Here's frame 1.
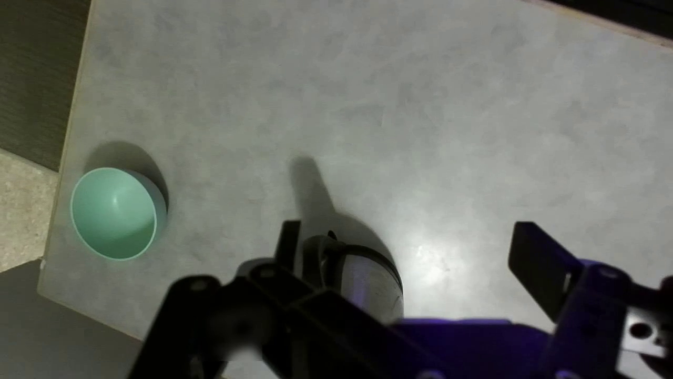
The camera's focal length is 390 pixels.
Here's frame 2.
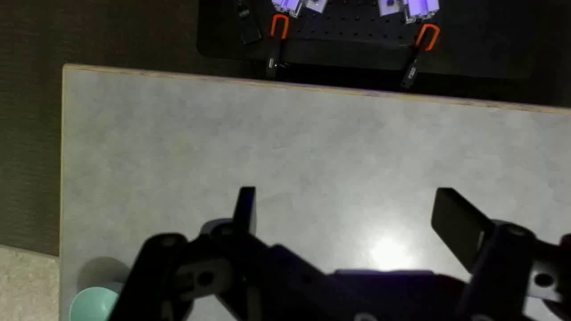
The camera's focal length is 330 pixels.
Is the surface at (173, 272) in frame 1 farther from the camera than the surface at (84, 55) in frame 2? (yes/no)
No.
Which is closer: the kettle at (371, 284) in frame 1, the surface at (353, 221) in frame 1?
kettle at (371, 284) in frame 1
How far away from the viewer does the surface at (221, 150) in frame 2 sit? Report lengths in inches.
24.8
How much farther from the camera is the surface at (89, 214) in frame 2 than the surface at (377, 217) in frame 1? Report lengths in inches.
3.7
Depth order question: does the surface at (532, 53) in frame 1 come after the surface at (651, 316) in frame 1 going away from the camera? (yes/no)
Yes.
